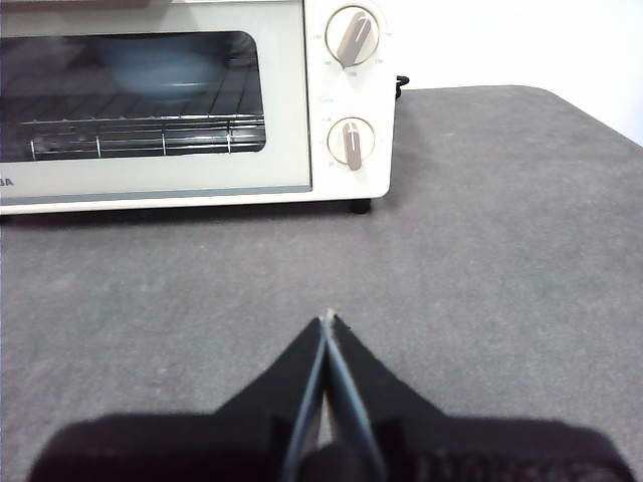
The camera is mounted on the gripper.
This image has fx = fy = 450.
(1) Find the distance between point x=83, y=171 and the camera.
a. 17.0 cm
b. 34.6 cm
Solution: b. 34.6 cm
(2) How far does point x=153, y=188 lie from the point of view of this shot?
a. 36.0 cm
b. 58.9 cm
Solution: a. 36.0 cm
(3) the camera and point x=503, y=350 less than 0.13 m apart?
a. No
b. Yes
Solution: a. No
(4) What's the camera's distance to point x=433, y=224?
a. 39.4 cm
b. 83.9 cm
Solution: a. 39.4 cm
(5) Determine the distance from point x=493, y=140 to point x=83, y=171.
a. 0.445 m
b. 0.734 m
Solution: a. 0.445 m
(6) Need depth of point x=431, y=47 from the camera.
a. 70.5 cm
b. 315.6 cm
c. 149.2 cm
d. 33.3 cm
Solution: a. 70.5 cm
